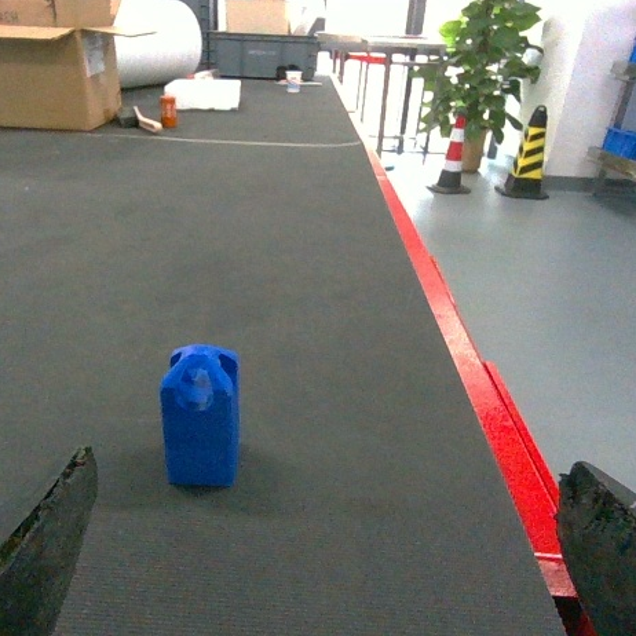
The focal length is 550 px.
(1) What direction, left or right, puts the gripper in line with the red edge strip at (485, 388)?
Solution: Right
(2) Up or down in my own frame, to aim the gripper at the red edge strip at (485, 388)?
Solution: Down
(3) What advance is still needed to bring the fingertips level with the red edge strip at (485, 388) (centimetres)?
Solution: 31.1 centimetres
